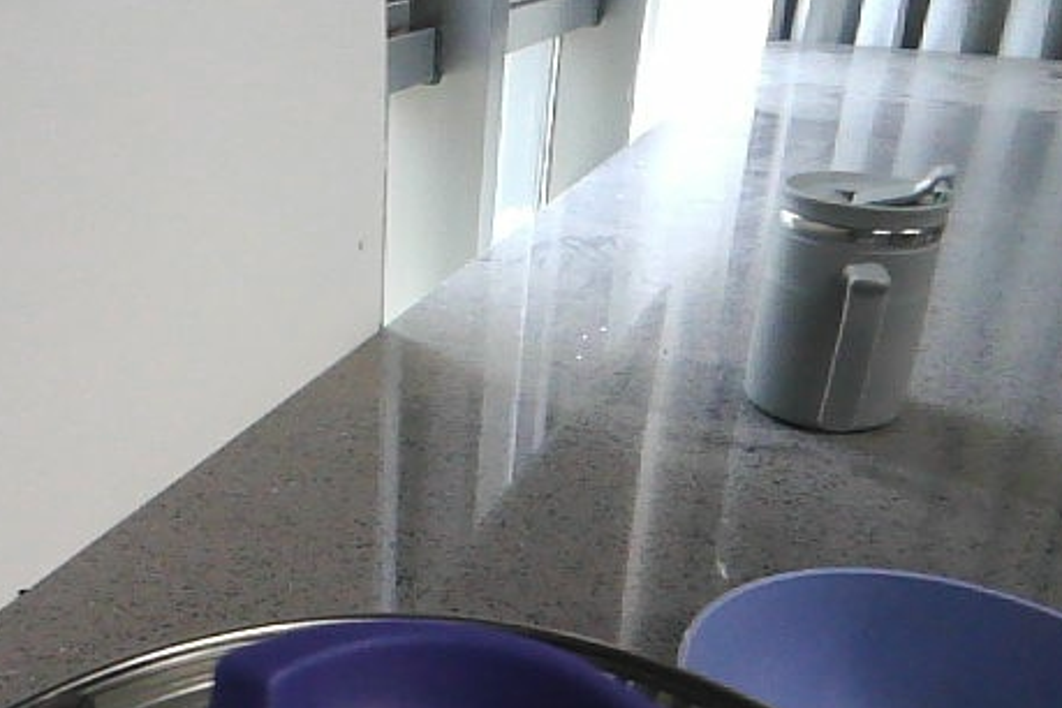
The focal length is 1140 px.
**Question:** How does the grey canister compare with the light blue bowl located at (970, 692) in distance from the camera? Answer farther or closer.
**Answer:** Farther

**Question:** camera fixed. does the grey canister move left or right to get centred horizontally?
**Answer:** Left

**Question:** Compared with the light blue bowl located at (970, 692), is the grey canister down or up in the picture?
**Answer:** Up

